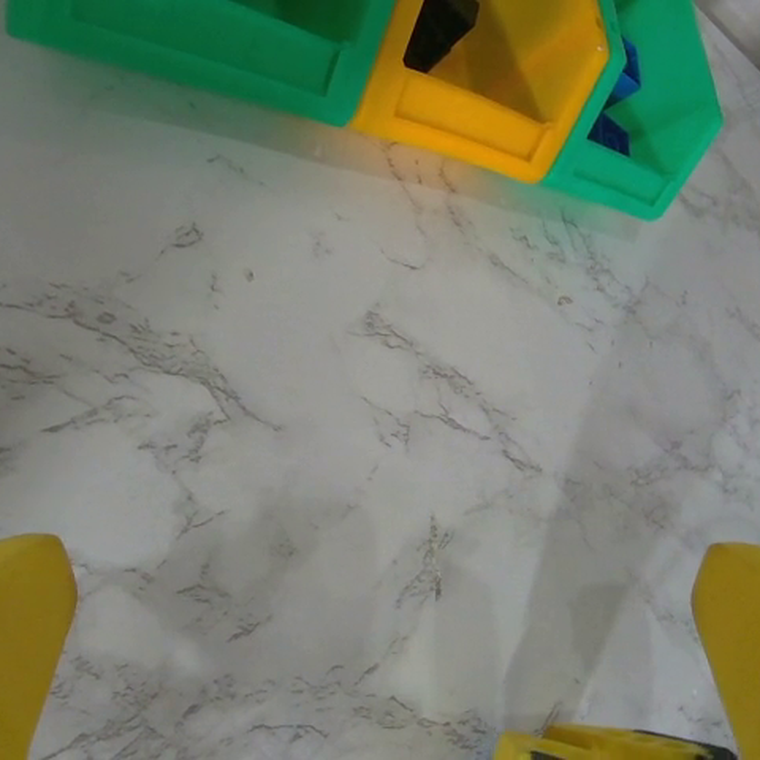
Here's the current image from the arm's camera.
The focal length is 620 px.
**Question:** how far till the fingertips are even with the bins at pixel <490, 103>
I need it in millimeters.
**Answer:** around 234 millimeters

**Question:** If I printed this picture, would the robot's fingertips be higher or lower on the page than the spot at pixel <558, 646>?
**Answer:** higher

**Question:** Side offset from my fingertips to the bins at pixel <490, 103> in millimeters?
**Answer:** right: 46 millimeters

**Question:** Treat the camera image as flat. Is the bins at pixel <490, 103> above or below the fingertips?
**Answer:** above

